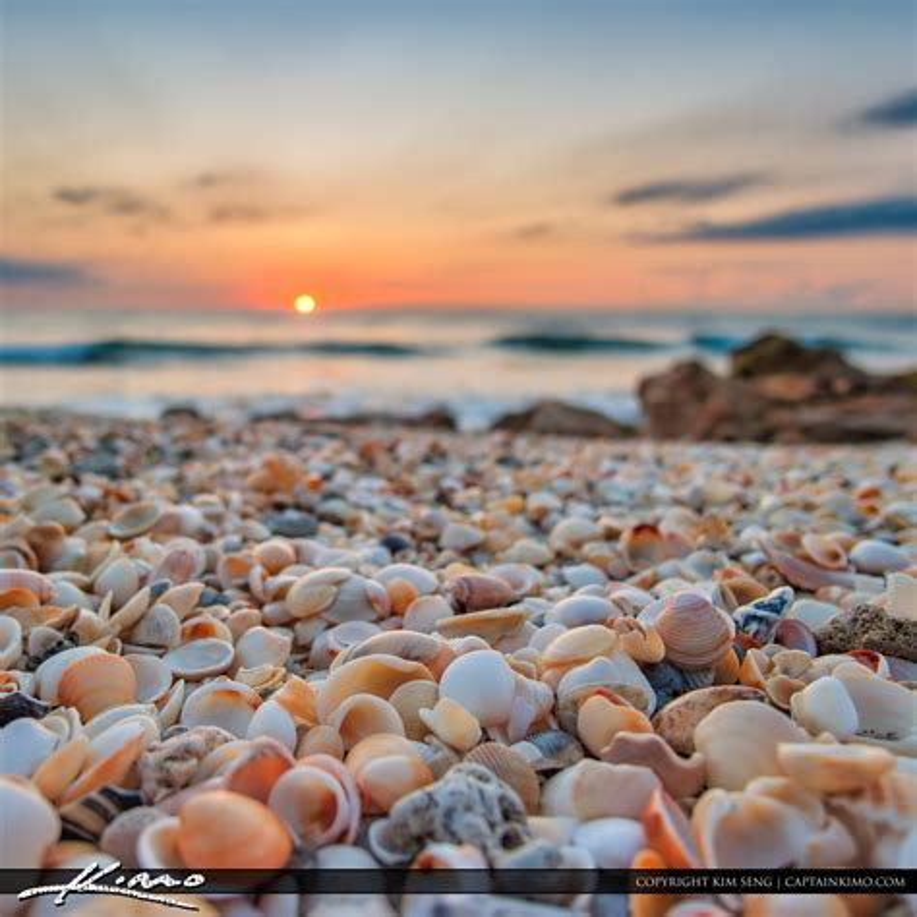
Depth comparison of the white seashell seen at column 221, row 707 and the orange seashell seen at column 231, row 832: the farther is the white seashell.
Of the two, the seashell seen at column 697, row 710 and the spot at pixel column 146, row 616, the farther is the spot at pixel column 146, row 616.
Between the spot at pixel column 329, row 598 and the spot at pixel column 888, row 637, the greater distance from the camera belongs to the spot at pixel column 329, row 598.
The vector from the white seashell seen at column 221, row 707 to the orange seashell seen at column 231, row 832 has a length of 79 mm.
